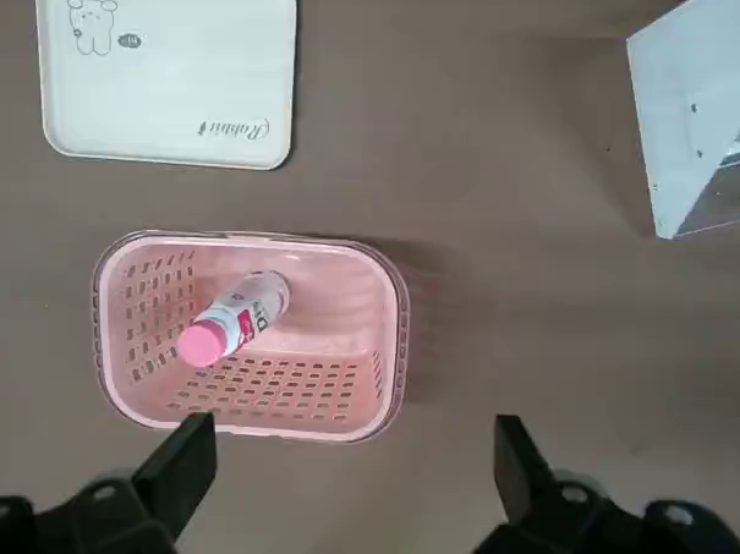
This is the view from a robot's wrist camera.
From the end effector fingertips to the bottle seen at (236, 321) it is 32.2 centimetres.
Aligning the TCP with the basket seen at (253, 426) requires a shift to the left.
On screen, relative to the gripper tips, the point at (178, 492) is lower.
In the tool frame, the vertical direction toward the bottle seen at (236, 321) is down.
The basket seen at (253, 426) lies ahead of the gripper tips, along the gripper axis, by 29.7 centimetres.
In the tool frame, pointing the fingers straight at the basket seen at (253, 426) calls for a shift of 12.6 centimetres left and 14.7 centimetres down.
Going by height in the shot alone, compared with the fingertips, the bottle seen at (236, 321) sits higher.
